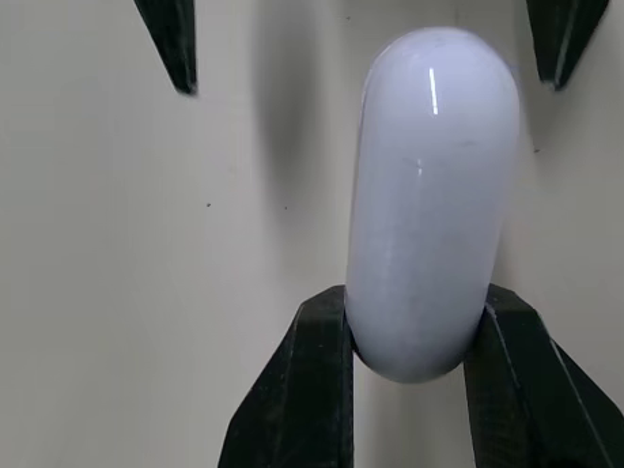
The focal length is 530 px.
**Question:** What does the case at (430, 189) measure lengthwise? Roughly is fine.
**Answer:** Around 5 centimetres, longest side.

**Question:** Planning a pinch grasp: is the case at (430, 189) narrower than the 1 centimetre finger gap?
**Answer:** no

